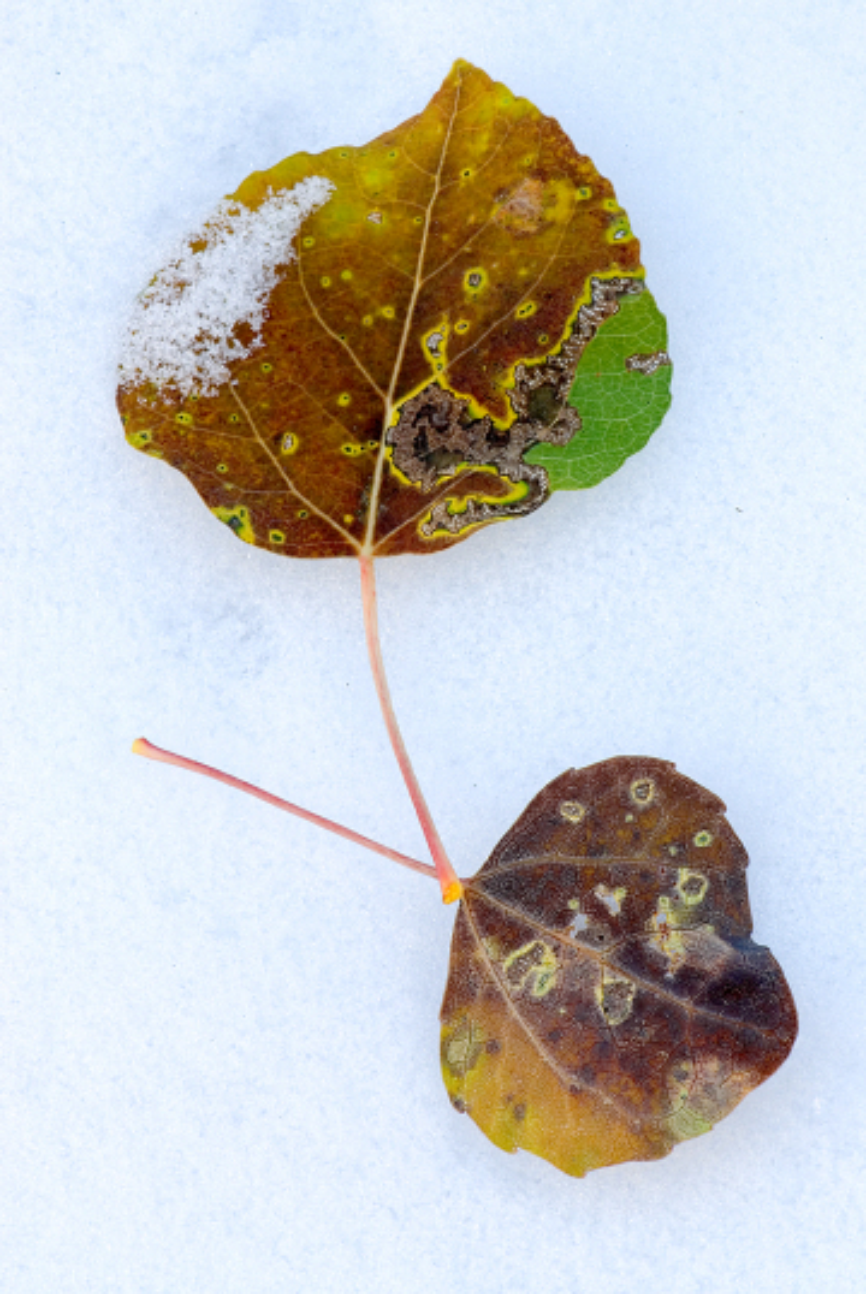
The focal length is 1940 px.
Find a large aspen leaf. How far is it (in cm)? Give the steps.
Position in the image: (388, 333)
Endpoints: (186, 472), (609, 183)
Size in pixels = sqrt((609 - 186)**2 + (472 - 183)**2) = 512 px
Real size ~ 4.8 cm
Distance from the camera = focal length * real size / size in pixels = 1940 * 4.8 / 512 = 18.2 cm
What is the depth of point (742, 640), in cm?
19.3
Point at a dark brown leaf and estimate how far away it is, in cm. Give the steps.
Position in the image: (612, 975)
Endpoints: (573, 1172), (650, 763)
Size in pixels = sqrt((650 - 573)**2 + (1172 - 763)**2) = 416 px
Real size ~ 3.9 cm
Distance from the camera = focal length * real size / size in pixels = 1940 * 3.9 / 416 = 18.2 cm
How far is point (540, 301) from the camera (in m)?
0.180
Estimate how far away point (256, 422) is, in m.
0.183
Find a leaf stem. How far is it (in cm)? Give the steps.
Position in the image: (398, 739)
Endpoints: (359, 556), (448, 900)
Size in pixels = sqrt((448 - 359)**2 + (900 - 556)**2) = 355 px
Real size ~ 3.3 cm
Distance from the camera = focal length * real size / size in pixels = 1940 * 3.3 / 355 = 18.0 cm
